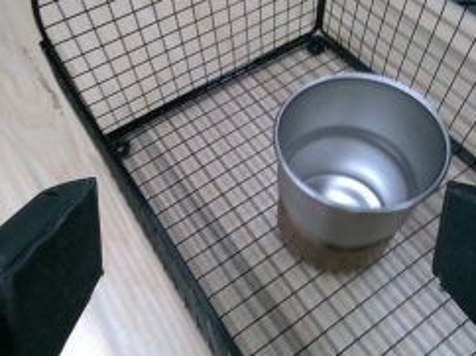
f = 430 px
The metal cup located at (x=362, y=154) is approximately 0.076 m in width.
In the comparison between the metal cup located at (x=362, y=154) and the basket located at (x=181, y=67), the closer to the camera is the metal cup.
